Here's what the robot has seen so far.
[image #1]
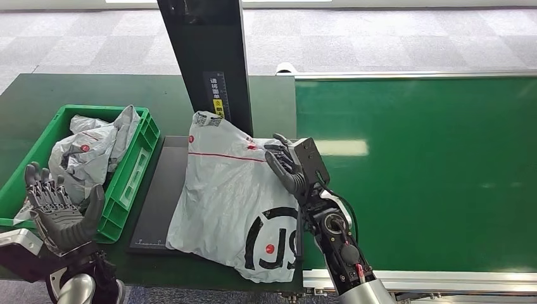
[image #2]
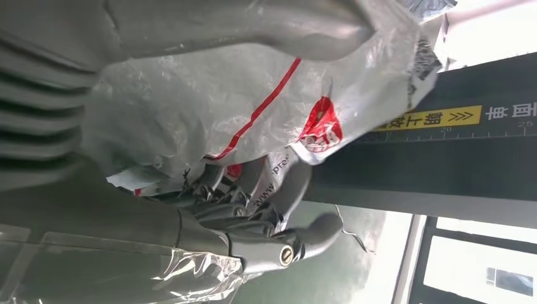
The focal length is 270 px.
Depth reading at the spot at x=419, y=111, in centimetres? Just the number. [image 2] 21.6
